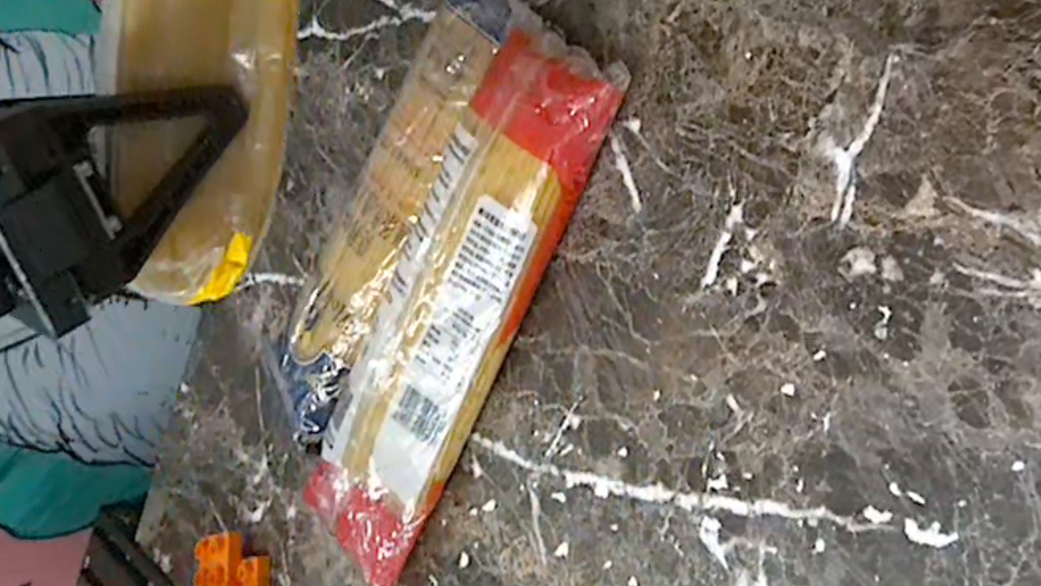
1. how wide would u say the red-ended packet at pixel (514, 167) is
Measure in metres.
Around 0.070 m.
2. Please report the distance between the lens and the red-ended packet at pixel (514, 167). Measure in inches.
Around 21.0 in.
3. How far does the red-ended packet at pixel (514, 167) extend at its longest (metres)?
Around 0.280 m.
